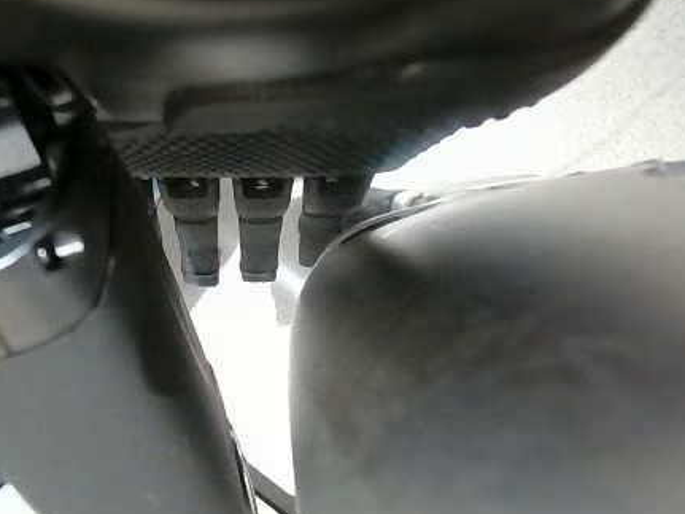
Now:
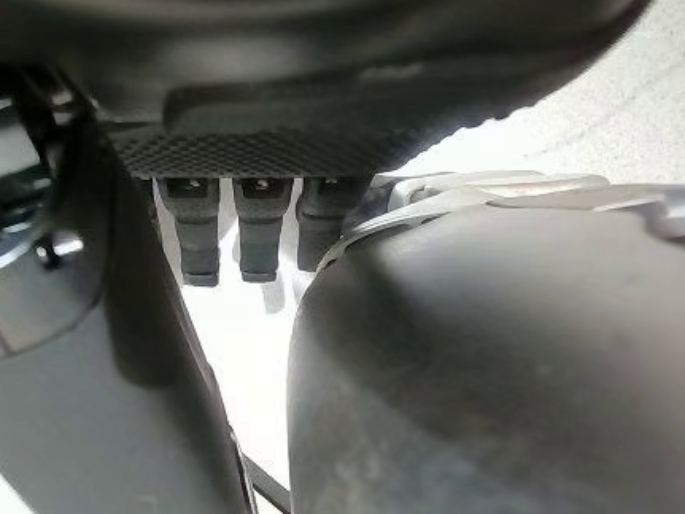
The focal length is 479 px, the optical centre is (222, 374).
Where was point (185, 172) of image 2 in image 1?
on the gripper
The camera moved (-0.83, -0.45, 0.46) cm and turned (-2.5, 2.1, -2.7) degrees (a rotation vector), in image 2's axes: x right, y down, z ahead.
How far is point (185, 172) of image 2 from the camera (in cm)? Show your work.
In image 1: it moves with the camera, so can't triangulate
Depth by eye ≈ 7.7 cm
